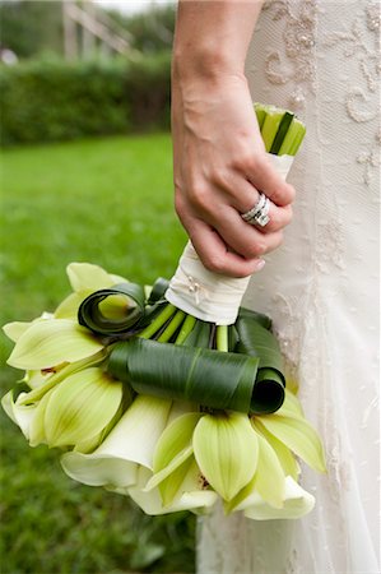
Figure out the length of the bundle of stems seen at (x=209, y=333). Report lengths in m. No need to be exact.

Roughly 0.20 m.

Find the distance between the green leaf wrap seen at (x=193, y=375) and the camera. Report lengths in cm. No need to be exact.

The green leaf wrap seen at (x=193, y=375) sits about 79 cm away.

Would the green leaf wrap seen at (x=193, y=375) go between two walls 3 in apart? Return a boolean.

true

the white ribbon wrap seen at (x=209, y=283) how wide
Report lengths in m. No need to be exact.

Probably around 0.05 m.

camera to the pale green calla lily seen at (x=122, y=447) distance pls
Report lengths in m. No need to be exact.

Depth: 0.80 m.

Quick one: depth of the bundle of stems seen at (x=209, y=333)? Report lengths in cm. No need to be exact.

Its depth is about 85 cm.

